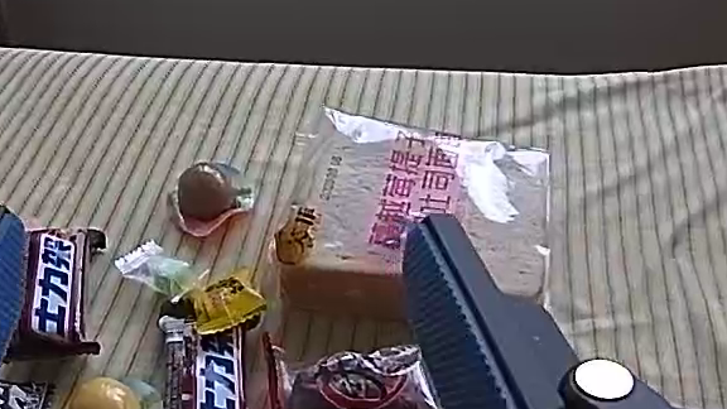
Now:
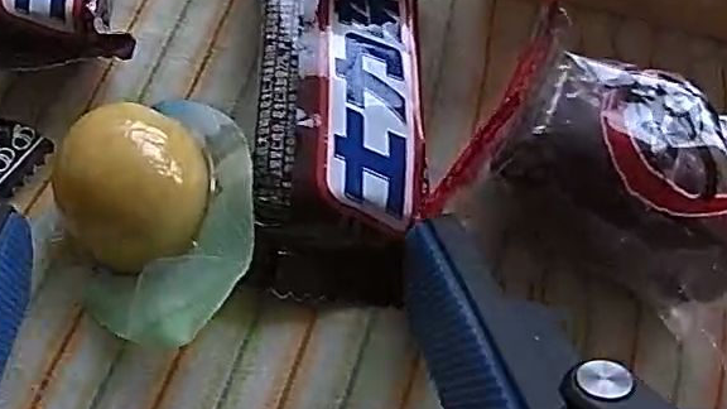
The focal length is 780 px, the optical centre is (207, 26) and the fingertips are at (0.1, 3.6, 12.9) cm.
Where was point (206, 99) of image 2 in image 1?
[137, 376]
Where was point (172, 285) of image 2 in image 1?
out of view
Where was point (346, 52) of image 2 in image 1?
[205, 365]
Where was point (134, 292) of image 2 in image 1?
out of view
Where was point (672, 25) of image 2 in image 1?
[388, 318]
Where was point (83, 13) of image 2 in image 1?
[72, 332]
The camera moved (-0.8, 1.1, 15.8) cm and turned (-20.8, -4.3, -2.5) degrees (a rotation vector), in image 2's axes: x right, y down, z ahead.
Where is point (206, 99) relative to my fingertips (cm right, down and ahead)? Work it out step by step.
In image 1: (137, 376)
Lens distortion: too large to triangulate
Depth ≈ 15.3 cm
Right of the camera = (x − centre x) × depth ÷ focal length = (206 − 207) × 15.3 ÷ 780 = 0.0 cm
Down from the camera = (y − centre y) × depth ÷ focal length = (99 − 26) × 15.3 ÷ 780 = 1.4 cm
Offset = (right, down, depth) − fingertips = (0.0, 1.4, 15.3) − (0.1, 3.6, 12.9) = (-0.1, -2.2, 2.4) cm
Is that point where the fingertips would close? no
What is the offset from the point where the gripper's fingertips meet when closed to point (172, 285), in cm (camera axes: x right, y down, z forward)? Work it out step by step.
In image 1: out of view, so can't triangulate
Depth ≈ 11.9 cm
Right of the camera ≈ -0.6 cm
Down from the camera ≈ 4.1 cm
Offset = (right, down, depth) − fingertips = (-0.6, 4.1, 11.9) − (0.1, 3.6, 12.9) = (-0.7, 0.5, -1.0) cm
Is that point where the fingertips would close? yes
